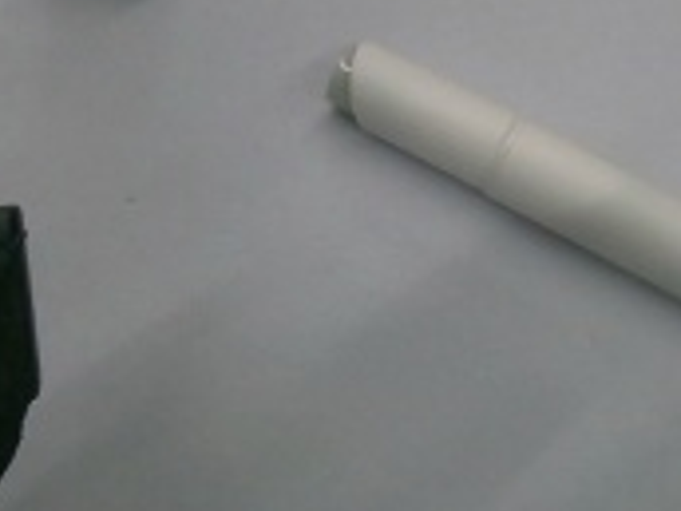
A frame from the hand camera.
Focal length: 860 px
The distance between the lens and the spot at (429,128) is 129 millimeters.
In this image, the depth of the spot at (354,57) is roughly 131 millimeters.
The spot at (65,215) sits 130 millimeters from the camera.
The vector from the spot at (607,366) to the spot at (354,57) has a length of 59 millimeters.
The direct distance between the spot at (429,128) and the spot at (306,204) works out to 22 millimeters.
The distance between the lens and the spot at (306,204) is 133 millimeters.
